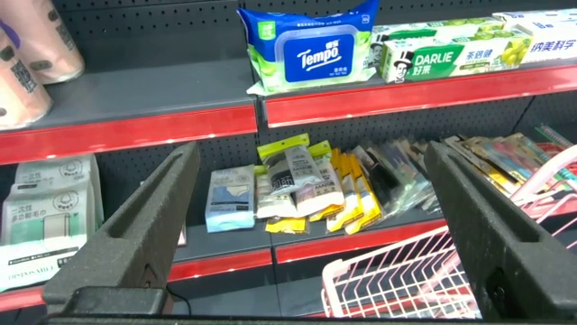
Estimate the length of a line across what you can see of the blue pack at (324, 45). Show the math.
Physical span: about 16.6 cm
Edges: (249, 51), (369, 43)
Span in the image = sqrt((369 - 249)^2 + (51 - 43)^2) = 120 px
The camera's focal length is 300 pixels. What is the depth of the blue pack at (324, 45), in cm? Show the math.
Distance = focal length * physical span / span in the image = 300 * 16.6 / 120 = 41.5 cm
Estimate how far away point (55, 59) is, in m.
0.45
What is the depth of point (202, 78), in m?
0.47
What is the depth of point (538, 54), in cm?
49.1
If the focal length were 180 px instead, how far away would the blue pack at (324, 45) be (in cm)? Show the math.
Distance = focal length * physical span / span in the image = 180 * 16.6 / 120 = 24.9 cm
